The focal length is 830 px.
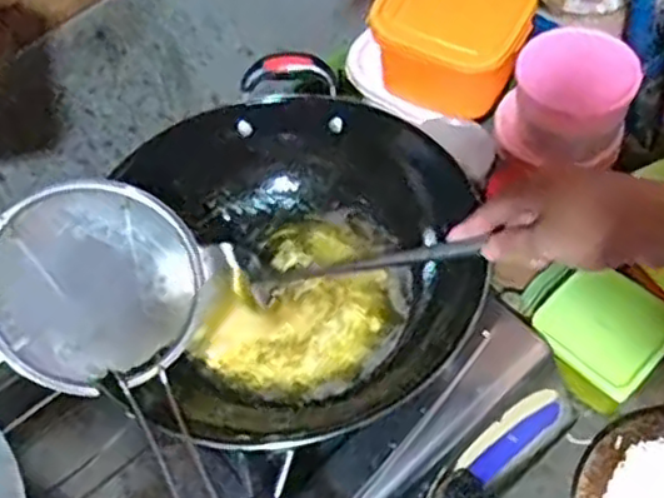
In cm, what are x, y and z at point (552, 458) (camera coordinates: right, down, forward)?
(19.9, 18.9, 74.3)

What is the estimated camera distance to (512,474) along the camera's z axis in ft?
2.23

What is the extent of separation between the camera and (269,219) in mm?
725

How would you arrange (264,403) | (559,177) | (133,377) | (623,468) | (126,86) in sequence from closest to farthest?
1. (559,177)
2. (133,377)
3. (264,403)
4. (623,468)
5. (126,86)

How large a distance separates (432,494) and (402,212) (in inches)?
9.24

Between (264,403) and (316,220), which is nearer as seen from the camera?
(264,403)

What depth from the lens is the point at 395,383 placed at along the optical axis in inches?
24.86

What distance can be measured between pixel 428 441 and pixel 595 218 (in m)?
0.26

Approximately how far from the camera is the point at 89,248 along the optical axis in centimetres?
58.1

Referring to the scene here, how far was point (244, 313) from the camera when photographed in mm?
670

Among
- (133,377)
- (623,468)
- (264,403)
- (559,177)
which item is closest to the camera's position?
(559,177)

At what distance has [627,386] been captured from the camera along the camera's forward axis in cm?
71.5

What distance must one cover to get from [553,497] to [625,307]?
18.1 cm

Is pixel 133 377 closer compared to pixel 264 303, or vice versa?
pixel 133 377

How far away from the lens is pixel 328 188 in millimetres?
722

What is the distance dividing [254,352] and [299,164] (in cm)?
17.2

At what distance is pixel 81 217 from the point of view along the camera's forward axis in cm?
58.8

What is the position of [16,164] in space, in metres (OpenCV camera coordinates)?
(-0.290, -0.078, 0.767)

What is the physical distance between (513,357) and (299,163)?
246 mm

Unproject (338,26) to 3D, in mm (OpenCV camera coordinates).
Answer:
(7, -249, 928)

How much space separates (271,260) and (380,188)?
113 millimetres

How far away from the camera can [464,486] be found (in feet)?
2.15

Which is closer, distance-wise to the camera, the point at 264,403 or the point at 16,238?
the point at 16,238
